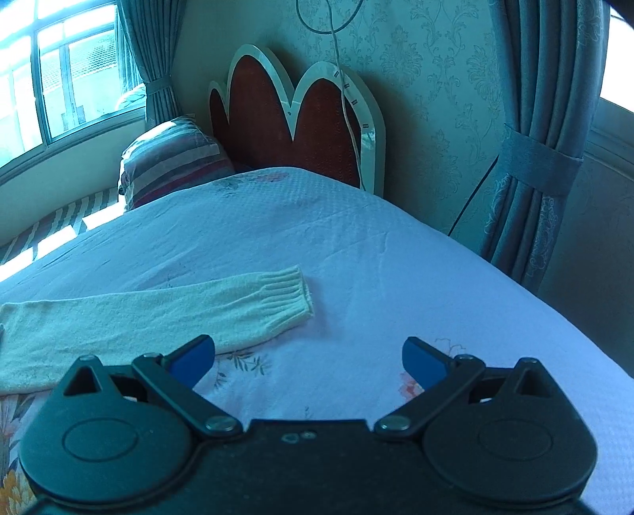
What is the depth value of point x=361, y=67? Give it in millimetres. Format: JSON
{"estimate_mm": 650}
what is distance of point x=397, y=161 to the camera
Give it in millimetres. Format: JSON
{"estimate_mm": 705}
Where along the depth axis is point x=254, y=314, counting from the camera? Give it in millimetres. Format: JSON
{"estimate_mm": 242}
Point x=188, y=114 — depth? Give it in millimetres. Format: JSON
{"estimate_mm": 1410}
